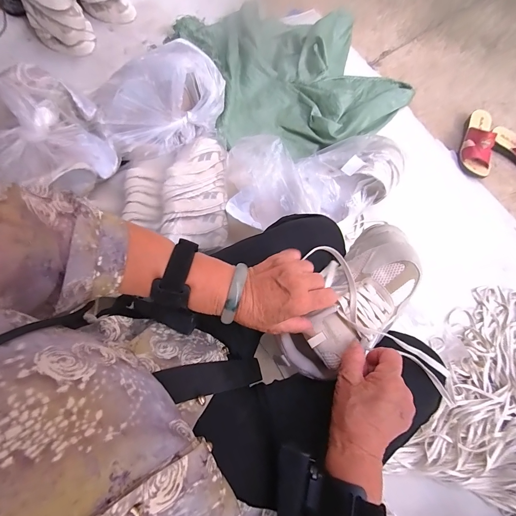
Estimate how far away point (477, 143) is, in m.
0.87
